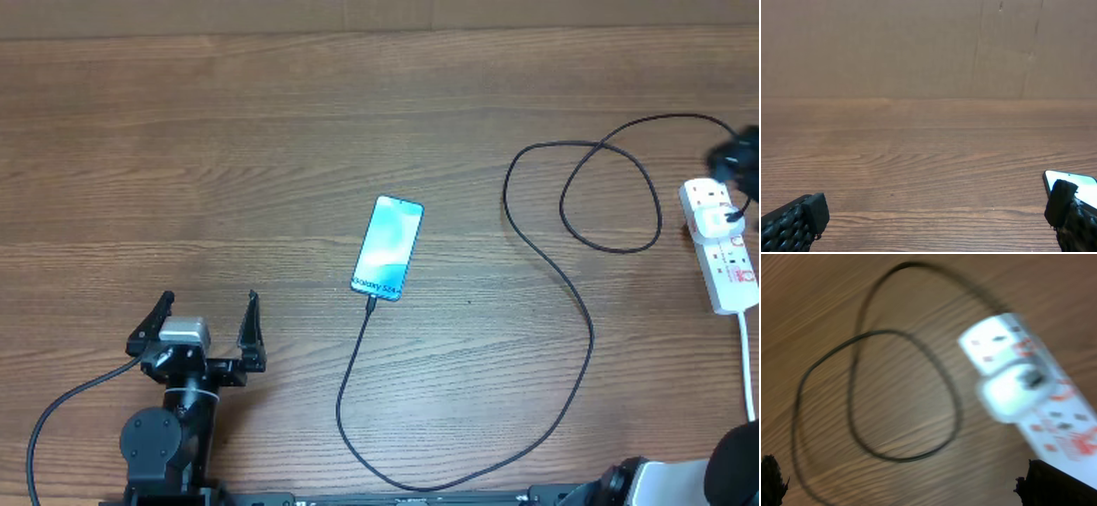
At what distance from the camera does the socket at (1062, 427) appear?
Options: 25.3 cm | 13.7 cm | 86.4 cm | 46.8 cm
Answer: 25.3 cm
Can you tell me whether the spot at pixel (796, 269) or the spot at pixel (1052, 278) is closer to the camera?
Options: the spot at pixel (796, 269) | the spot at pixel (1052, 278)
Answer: the spot at pixel (1052, 278)
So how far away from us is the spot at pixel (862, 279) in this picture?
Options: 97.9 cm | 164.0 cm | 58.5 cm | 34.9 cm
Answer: 34.9 cm
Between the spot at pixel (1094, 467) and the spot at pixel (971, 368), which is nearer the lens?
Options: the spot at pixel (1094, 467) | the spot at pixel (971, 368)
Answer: the spot at pixel (1094, 467)
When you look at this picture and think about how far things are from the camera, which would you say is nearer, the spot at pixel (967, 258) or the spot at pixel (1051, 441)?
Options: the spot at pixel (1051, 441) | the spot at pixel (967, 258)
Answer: the spot at pixel (1051, 441)
